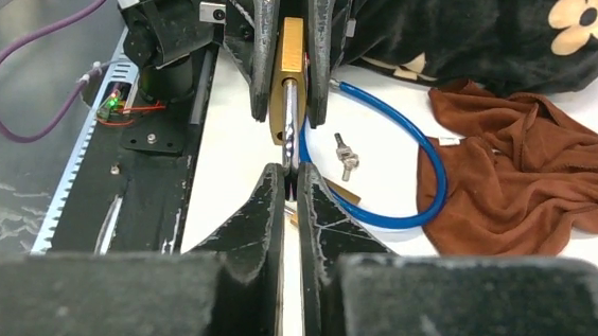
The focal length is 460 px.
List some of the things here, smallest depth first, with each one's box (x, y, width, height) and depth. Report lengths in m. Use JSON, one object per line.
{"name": "blue cable lock", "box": [299, 82, 149, 148], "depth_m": 0.497}
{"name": "silver key", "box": [335, 134, 24, 47], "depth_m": 0.538}

